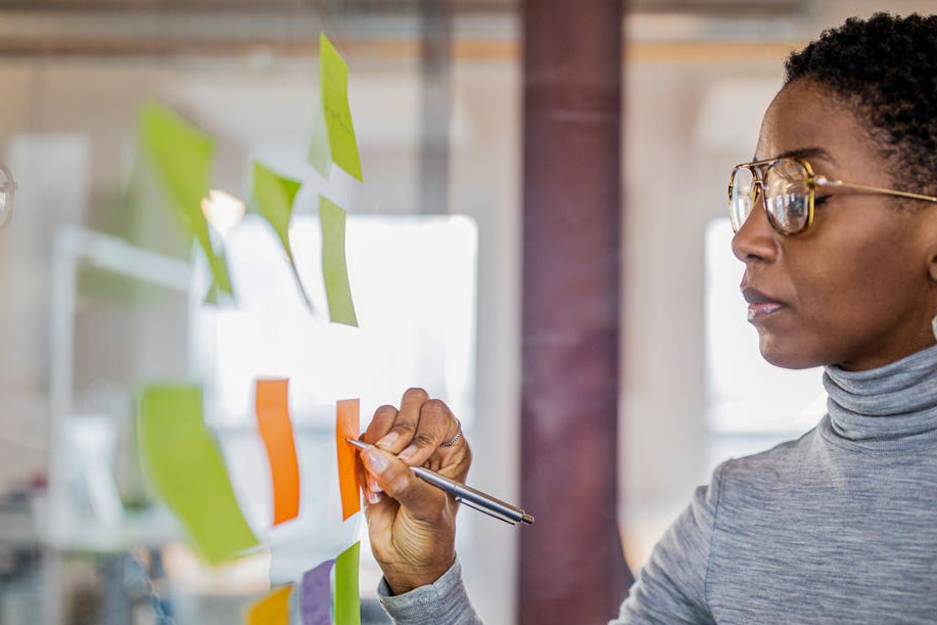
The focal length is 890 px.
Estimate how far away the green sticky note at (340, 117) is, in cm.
72.9
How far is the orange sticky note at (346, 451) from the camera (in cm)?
72.7
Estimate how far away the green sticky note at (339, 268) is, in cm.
75.3
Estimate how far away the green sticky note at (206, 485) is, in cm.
55.2
